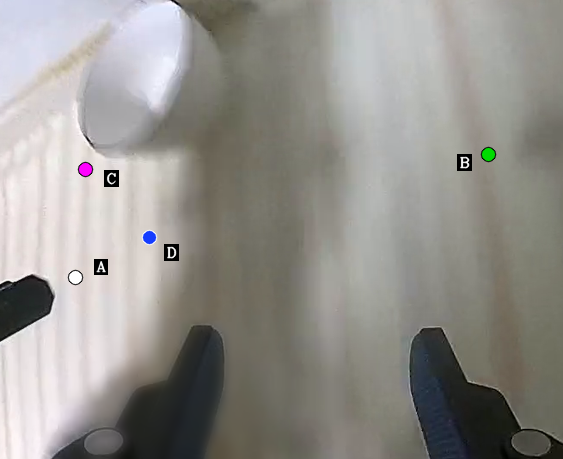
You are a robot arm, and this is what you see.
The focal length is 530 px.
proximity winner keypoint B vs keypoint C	keypoint B
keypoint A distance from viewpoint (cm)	43.2
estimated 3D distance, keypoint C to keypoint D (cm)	11.7
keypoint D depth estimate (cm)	38.2
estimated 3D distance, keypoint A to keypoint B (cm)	34.3
